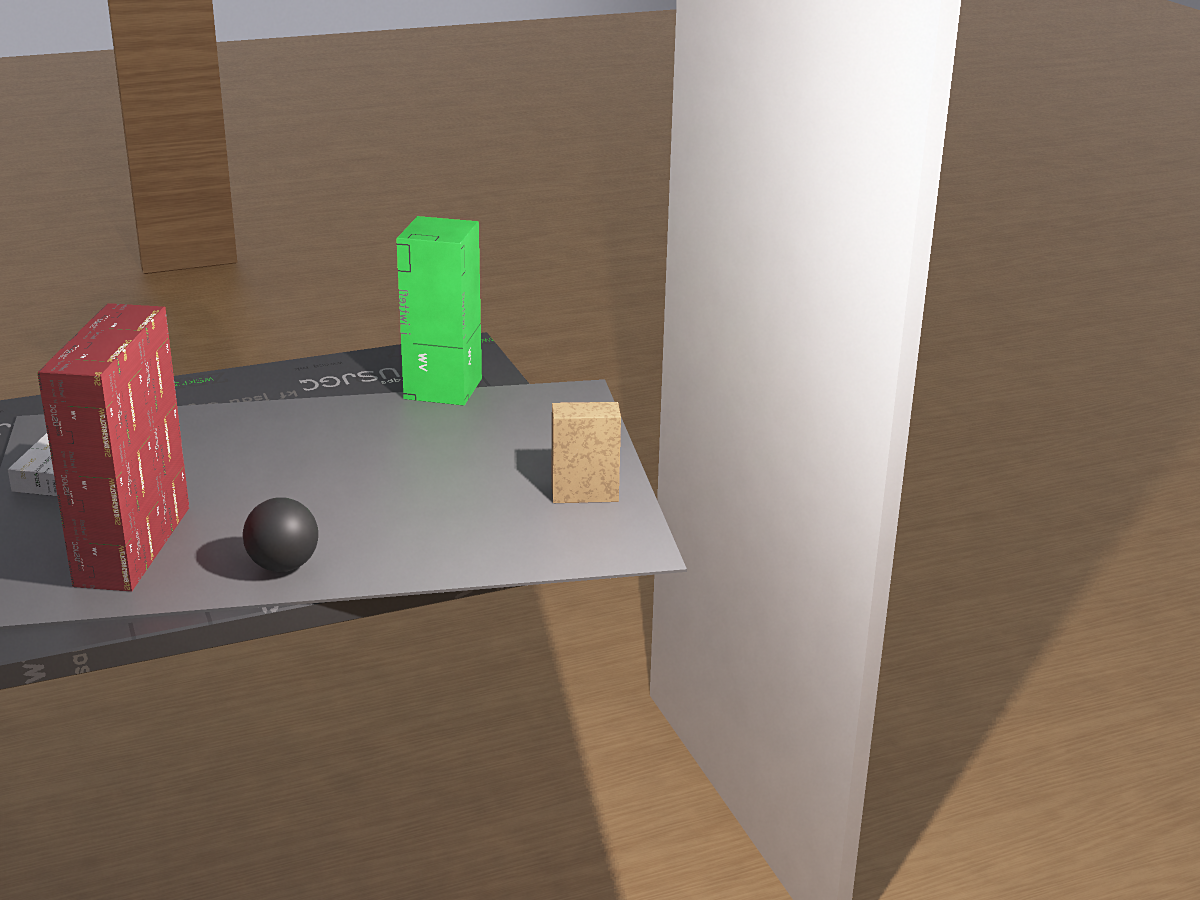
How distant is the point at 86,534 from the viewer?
1364 mm

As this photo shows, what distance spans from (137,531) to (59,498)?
7.5cm

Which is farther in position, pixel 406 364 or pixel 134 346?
pixel 406 364

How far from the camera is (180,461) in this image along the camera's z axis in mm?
1485

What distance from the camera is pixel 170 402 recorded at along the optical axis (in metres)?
1.45

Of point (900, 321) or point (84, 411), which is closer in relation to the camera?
point (84, 411)

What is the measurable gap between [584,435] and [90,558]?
0.46m

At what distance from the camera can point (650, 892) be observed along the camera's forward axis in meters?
1.94

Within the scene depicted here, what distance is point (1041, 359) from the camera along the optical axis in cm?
336.7

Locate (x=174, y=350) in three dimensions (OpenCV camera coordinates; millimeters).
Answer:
(-899, -210, 3332)

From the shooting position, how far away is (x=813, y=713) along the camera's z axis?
179.1 cm

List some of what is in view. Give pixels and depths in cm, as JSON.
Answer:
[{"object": "box", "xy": [585, 452], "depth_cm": 151.4}]

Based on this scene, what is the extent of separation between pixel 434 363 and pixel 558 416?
26.1 cm

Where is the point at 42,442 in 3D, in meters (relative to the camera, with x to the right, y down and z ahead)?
(-0.558, -0.007, 1.578)

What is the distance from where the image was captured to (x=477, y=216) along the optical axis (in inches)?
161.86

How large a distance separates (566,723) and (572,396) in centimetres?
65.3

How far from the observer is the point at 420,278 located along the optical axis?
1666 millimetres

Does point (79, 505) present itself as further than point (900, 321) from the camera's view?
No
